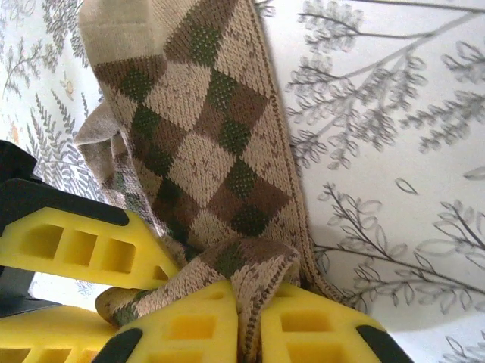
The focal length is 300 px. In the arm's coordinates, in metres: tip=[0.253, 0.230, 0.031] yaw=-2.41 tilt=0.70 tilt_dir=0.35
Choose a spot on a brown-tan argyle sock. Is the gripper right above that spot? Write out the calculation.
Brown-tan argyle sock: pixel (220, 144)
Where the gripper would land: (283, 267)
Gap right in the image ≈ -0.021 m
Gap up in the image ≈ 0.046 m
Image right, in the arm's axes = (cos(yaw), sin(yaw)) = (cos(-2.41), sin(-2.41)) = (-0.744, -0.668)
Image up, in the arm's axes = (-sin(yaw), cos(yaw)) = (0.668, -0.744)
Move = gap right × image right + gap up × image up = -0.021 × (-0.744, -0.668) + 0.046 × (0.668, -0.744) = (0.046, -0.020) m
Goal = tip + move = (0.253, 0.230) + (0.046, -0.020) = (0.299, 0.210) m
Length of the move = √(0.046² + (-0.020)²) = 0.050 m
Lined up (within 0.02 m)? 0.050 ≥ 0.02, so no
